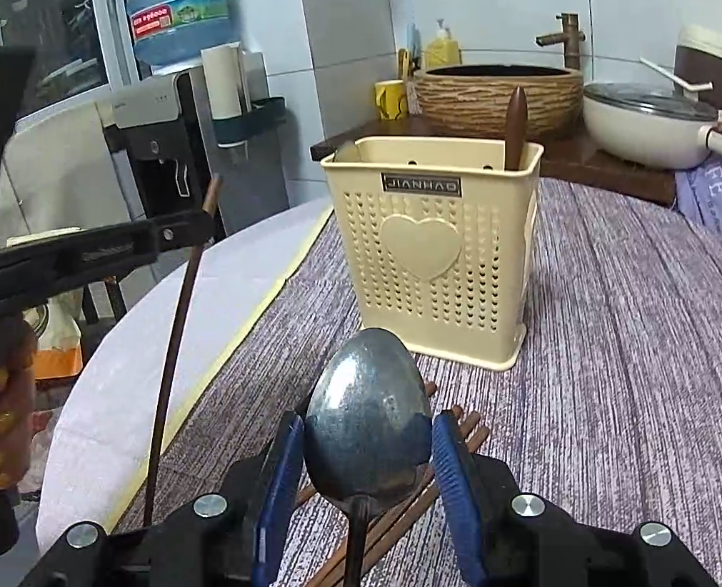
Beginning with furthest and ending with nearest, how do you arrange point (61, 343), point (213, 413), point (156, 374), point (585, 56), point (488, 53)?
point (488, 53) > point (585, 56) > point (61, 343) > point (156, 374) > point (213, 413)

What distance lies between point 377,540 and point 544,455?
0.116m

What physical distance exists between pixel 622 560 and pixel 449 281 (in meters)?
0.248

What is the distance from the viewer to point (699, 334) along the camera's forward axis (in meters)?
0.303

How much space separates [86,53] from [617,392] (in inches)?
55.20

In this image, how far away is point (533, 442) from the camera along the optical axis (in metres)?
0.257

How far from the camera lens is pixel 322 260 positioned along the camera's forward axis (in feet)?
1.648

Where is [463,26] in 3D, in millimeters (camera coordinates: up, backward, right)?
(763, -1063, 289)

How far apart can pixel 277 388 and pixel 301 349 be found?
0.048 m

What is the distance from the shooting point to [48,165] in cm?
88.8

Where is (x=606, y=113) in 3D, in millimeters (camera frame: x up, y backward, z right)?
(324, -647, 434)

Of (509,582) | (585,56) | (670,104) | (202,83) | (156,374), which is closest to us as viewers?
(509,582)

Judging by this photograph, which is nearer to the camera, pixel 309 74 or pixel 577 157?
pixel 577 157

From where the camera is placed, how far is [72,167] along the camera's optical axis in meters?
0.951

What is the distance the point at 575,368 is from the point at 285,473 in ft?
0.916

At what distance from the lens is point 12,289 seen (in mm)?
109

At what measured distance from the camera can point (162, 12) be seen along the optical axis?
794 millimetres

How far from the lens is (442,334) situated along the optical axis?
331 mm

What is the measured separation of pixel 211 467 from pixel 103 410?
0.463ft

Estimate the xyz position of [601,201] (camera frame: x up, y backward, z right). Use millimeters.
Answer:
(132, -547, 339)

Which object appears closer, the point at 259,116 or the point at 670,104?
the point at 670,104

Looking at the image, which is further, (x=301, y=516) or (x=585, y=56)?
(x=585, y=56)

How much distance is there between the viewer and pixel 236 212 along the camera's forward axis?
1073mm
